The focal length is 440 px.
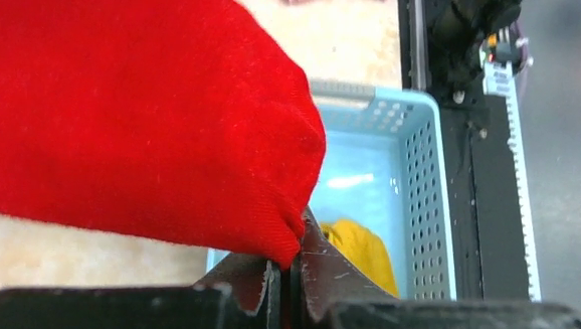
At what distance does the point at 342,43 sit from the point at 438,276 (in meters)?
0.302

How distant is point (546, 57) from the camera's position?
0.574 metres

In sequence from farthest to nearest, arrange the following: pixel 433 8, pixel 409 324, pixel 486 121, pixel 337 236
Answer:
pixel 433 8 → pixel 486 121 → pixel 337 236 → pixel 409 324

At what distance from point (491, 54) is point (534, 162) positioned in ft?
0.490

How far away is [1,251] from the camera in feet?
1.348

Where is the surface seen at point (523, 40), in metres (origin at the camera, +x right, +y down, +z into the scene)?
(0.308, -0.164, 0.570)

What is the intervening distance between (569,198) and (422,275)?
228 millimetres

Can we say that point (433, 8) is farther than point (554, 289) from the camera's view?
Yes

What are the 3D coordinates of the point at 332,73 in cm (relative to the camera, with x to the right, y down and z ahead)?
(5.0, -11.0, 52.7)

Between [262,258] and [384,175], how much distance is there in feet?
1.344

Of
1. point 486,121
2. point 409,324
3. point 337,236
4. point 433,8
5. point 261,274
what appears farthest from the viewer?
point 433,8

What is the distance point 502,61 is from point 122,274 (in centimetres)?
51.9

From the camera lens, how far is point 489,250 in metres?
0.470

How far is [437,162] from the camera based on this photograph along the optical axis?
1.357 feet

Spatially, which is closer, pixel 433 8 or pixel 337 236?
pixel 337 236

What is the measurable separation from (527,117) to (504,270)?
198mm

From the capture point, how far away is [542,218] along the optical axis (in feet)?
1.627

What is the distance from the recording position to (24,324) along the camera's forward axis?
0.033 metres

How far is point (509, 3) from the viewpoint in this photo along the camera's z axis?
1.402ft

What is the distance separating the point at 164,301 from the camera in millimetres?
34

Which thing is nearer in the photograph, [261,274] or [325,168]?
[261,274]

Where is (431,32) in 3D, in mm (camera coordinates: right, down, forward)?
(179, -168, 549)

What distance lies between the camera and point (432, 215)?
41.4cm
